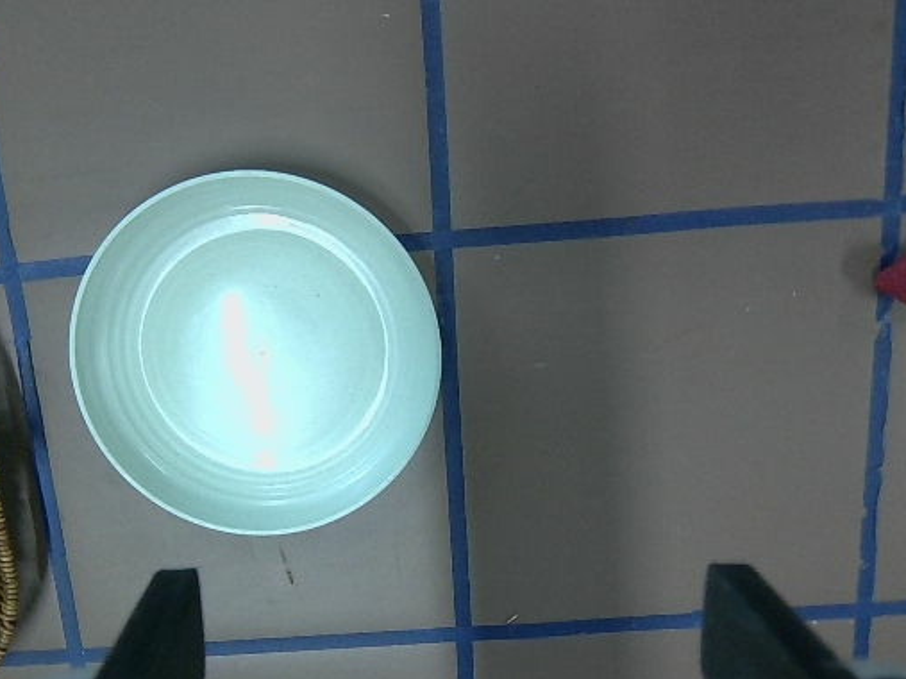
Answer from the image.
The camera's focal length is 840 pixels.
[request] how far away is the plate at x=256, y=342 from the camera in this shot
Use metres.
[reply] 0.455 metres.
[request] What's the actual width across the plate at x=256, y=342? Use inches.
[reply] I'd put it at 7.6 inches.
